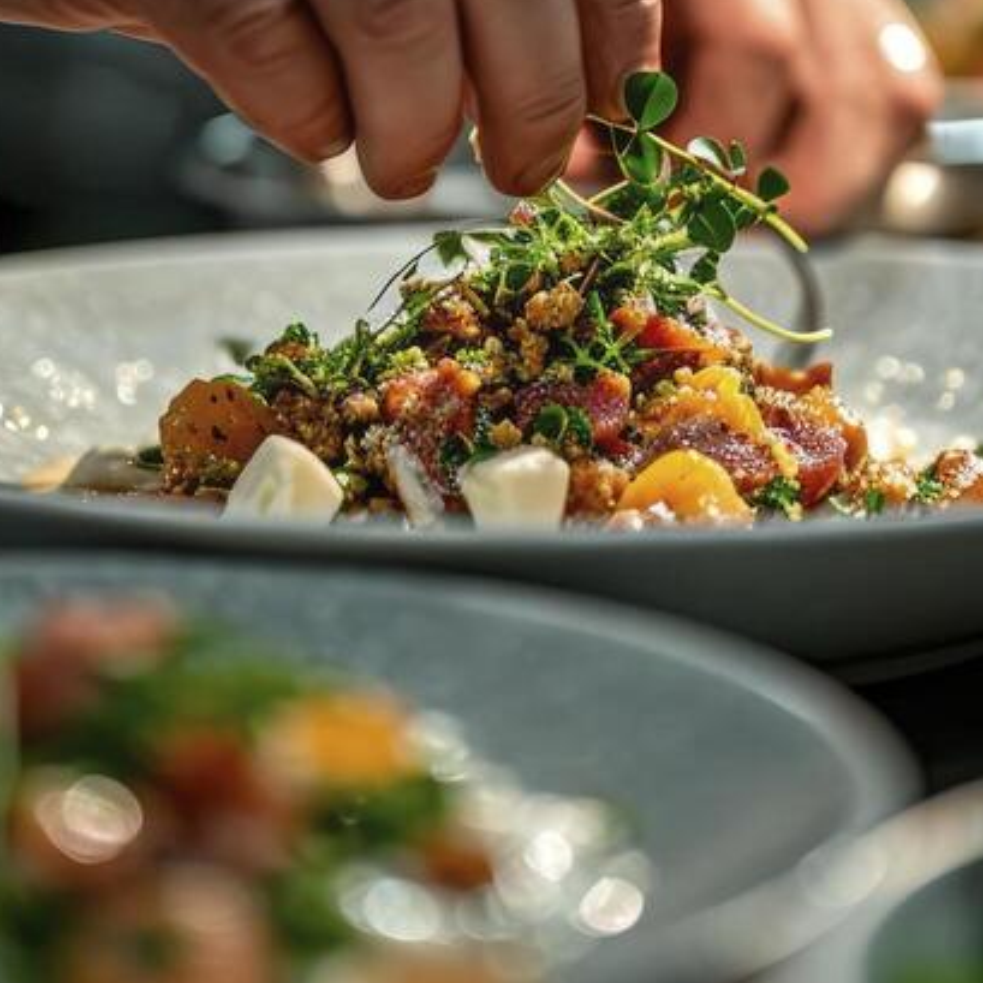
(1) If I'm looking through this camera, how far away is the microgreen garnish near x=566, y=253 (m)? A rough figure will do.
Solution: Estimated at 0.86 metres.
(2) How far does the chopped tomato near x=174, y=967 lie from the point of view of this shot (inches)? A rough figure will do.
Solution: It's 22 inches away.
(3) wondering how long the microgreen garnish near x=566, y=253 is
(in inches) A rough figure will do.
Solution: Somewhere around 4 inches.
